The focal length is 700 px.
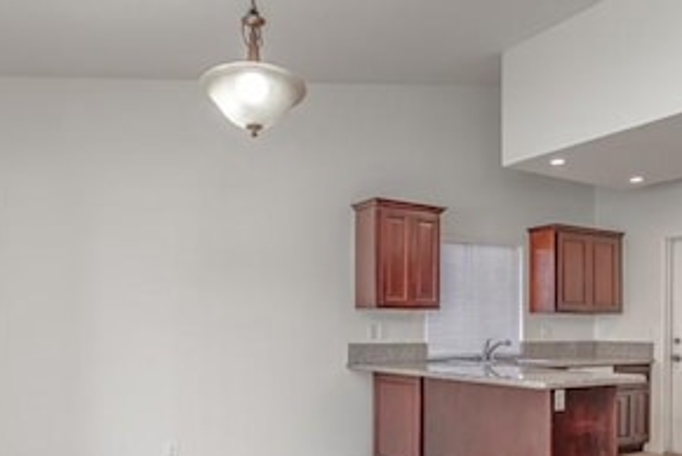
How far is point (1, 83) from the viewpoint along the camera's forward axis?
4.35m

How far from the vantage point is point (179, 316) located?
15.2ft

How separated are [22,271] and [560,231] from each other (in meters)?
4.30

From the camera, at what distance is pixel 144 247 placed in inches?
181

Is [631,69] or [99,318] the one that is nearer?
[631,69]

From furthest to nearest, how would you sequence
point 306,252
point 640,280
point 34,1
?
point 640,280
point 306,252
point 34,1

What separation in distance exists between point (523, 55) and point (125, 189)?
8.60 ft

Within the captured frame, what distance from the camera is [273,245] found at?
16.5ft

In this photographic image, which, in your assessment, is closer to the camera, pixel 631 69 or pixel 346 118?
pixel 631 69

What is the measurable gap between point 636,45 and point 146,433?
143 inches

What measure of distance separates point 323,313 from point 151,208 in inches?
56.3

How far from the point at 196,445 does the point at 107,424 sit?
0.60 m

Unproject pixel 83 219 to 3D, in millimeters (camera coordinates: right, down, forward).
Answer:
(-1591, -24, 4456)

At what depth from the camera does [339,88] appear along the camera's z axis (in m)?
5.45

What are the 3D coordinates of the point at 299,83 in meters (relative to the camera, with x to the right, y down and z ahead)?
(-0.15, -0.53, 2.79)

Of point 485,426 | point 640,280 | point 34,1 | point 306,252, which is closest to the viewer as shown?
point 34,1

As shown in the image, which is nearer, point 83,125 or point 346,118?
point 83,125

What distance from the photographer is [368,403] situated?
5.29 meters

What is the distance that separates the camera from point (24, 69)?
4269 millimetres

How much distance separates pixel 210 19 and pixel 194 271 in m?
1.67

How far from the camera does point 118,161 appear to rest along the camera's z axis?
4610 millimetres

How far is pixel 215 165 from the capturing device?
4.90 metres

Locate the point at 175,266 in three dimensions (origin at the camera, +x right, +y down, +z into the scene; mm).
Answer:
(-1090, 279, 4674)
